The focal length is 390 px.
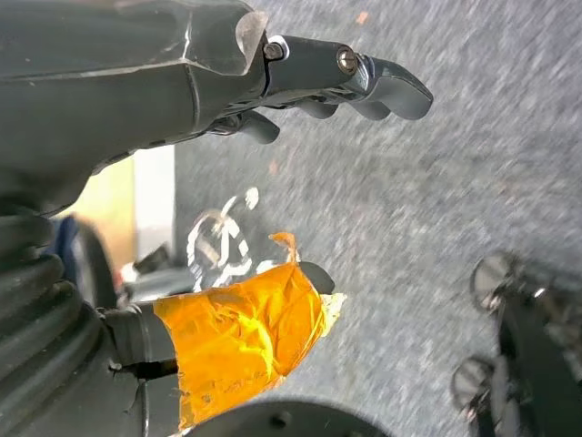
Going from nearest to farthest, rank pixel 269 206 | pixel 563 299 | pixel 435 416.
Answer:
pixel 563 299 → pixel 435 416 → pixel 269 206

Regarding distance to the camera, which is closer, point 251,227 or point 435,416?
point 435,416

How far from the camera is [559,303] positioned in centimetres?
49.8

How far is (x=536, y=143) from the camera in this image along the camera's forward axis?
0.517 m

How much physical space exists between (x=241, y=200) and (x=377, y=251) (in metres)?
0.459

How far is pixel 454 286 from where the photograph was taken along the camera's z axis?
63.8 cm

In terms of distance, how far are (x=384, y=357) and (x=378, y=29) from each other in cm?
62.2

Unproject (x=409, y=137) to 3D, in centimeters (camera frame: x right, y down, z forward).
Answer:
(20.8, -14.2, 67.3)

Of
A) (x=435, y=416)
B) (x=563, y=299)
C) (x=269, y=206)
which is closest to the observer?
(x=563, y=299)

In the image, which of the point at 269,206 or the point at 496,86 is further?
the point at 269,206

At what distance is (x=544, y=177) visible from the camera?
0.515m

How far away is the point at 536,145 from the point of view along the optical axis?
0.519 meters

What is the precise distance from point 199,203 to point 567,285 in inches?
39.65

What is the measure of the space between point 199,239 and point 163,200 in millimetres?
232

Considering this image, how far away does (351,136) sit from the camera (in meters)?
0.773

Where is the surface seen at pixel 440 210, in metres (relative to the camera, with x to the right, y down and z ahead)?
(0.252, -0.013, 0.641)

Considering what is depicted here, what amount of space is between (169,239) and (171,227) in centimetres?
4.4

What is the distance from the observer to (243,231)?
1084 millimetres

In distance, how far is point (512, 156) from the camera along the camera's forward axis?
544mm

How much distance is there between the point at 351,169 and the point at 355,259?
0.184m

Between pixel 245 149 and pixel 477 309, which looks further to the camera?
pixel 245 149

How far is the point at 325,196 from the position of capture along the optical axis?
0.846 meters

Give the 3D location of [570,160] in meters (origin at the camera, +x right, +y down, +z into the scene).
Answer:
(0.373, -0.078, 0.489)
